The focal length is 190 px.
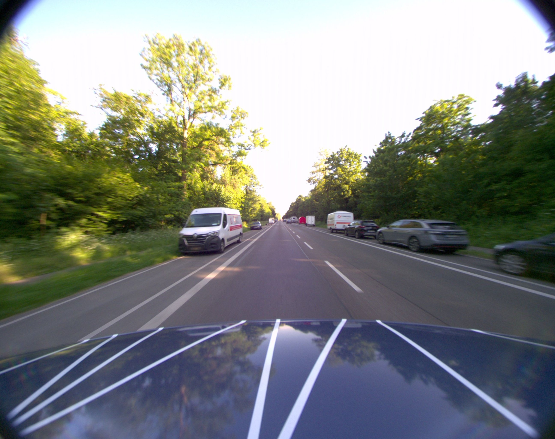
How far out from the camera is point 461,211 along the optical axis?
14.6 meters

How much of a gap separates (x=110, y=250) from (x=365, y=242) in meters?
15.6

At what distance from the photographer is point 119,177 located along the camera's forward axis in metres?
12.5

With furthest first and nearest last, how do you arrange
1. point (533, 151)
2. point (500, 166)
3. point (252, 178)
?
point (252, 178) → point (500, 166) → point (533, 151)

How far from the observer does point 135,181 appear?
15126 millimetres

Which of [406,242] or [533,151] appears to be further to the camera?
[533,151]

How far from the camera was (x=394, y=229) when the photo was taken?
10.8 metres

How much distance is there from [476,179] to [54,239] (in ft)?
91.6

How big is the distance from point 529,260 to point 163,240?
719 inches

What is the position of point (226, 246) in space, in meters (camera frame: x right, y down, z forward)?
(-2.78, 1.32, 10.34)

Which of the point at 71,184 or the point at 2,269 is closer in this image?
the point at 2,269

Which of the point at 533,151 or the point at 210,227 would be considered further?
the point at 533,151

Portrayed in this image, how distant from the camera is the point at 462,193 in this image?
50.5ft

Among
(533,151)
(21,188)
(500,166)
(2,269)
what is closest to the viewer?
(2,269)

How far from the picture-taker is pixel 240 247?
12.5m

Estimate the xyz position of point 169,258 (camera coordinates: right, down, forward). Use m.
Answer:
(-5.00, 1.70, 8.95)

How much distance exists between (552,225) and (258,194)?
6361 cm

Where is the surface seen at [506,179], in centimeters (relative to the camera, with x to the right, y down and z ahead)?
(1507, -280, 1288)

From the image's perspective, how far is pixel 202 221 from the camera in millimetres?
10888

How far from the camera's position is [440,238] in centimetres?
809

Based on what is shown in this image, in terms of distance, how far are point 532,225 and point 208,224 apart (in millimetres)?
17953

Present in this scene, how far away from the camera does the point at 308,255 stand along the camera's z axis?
29.2 ft

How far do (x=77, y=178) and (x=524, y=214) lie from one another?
26.4 m
